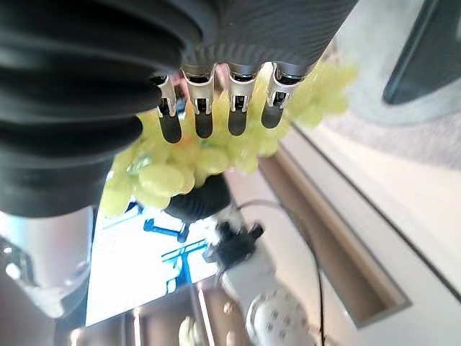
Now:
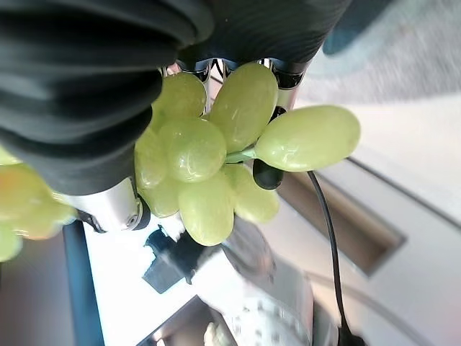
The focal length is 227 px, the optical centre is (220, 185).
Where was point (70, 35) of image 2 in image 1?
on the gripper
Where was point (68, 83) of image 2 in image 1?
on the gripper
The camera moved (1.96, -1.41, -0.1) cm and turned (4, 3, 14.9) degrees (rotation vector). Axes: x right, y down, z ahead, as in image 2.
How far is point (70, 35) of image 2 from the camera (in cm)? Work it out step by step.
In image 1: it moves with the camera, so can't triangulate
Depth ≈ 3.7 cm
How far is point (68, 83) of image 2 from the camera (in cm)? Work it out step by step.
In image 1: it moves with the camera, so can't triangulate
Depth ≈ 4.2 cm
